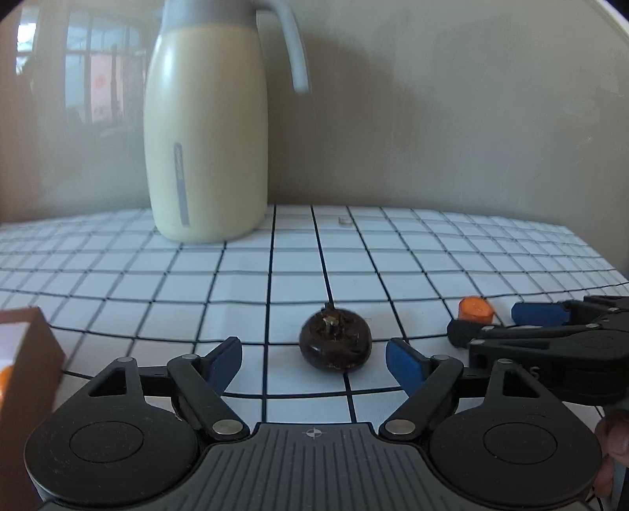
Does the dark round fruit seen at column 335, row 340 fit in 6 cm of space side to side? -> yes
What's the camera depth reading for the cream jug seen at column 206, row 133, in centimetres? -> 22.7
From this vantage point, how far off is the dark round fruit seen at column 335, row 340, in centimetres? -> 16.1
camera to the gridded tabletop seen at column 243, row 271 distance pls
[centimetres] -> 25.5
